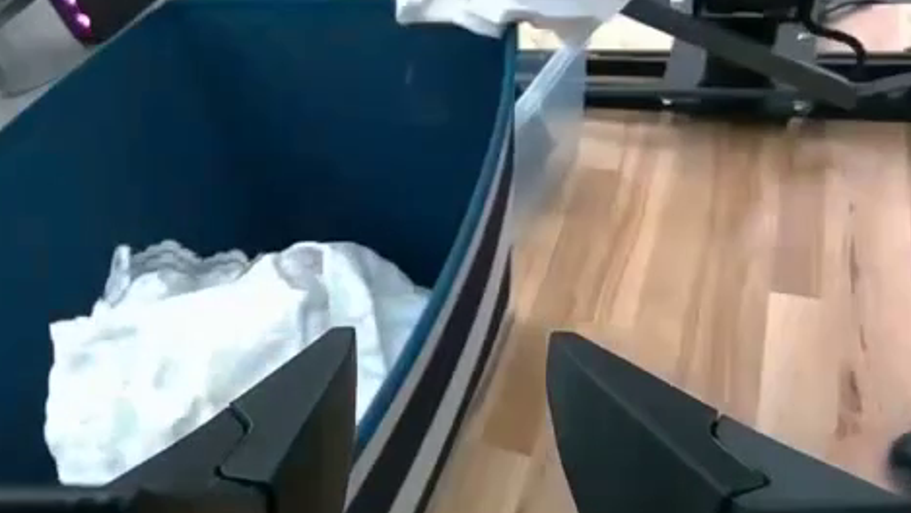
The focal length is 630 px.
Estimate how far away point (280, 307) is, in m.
0.354
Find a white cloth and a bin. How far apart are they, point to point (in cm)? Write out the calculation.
White cloth: pixel (202, 321), depth ~ 34.3 cm
Bin: pixel (270, 121), depth ~ 45.9 cm
Offset across the image ~ 13.5 cm
Depth offset = 45.9 - 34.3 = 11.6 cm
Distance = sqrt(offset across the image**2 + depth offset**2) = sqrt(13.5**2 + 11.6**2) = 17.8 cm
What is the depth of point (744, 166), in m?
0.601
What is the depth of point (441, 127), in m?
0.404
